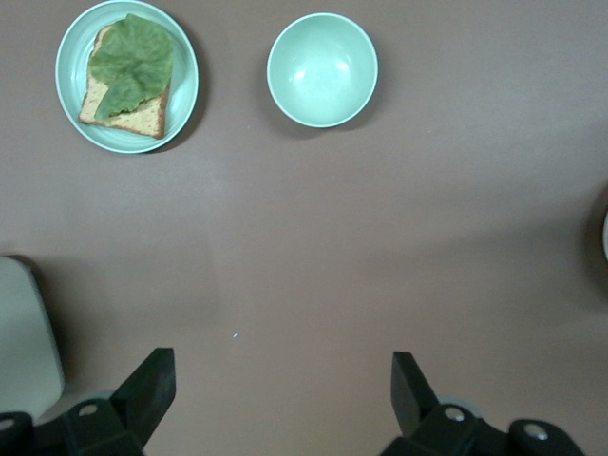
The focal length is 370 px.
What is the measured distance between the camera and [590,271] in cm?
51.8

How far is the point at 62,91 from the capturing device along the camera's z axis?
500 millimetres

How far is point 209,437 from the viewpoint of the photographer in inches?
23.12

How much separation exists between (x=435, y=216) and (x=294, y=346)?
282 mm

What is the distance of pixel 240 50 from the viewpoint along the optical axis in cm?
50.3

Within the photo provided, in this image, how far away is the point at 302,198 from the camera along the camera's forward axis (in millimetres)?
526

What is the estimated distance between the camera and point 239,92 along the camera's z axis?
20.11 inches

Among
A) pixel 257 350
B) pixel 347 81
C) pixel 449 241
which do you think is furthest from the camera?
pixel 257 350

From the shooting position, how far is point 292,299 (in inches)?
21.57

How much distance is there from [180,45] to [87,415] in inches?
20.05

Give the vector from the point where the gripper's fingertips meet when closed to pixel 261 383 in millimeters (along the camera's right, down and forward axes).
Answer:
(-60, 172, 405)

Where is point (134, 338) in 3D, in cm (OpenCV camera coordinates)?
(-26.9, 16.6, 57.1)

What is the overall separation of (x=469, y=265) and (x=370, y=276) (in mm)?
143

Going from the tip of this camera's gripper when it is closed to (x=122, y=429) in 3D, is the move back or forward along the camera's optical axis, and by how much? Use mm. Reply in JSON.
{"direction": "back", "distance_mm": 73}

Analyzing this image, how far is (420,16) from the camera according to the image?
484 millimetres

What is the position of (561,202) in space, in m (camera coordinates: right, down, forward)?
(0.354, -0.041, 0.507)

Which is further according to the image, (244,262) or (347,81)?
(244,262)

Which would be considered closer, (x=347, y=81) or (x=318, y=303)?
(x=347, y=81)

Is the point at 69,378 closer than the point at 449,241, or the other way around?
the point at 449,241

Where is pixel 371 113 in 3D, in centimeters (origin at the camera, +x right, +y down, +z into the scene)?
(8.9, -16.3, 50.5)

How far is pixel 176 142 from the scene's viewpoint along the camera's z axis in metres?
0.525

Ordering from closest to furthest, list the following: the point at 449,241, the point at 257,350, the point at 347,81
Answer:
the point at 347,81 → the point at 449,241 → the point at 257,350

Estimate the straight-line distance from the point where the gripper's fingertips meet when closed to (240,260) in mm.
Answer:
390

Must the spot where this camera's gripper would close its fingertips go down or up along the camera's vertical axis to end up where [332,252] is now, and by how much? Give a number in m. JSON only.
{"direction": "up", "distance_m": 0.033}

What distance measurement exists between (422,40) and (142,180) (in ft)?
1.434

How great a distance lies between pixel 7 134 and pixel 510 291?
0.770m

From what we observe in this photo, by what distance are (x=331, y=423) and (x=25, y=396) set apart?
0.434 m
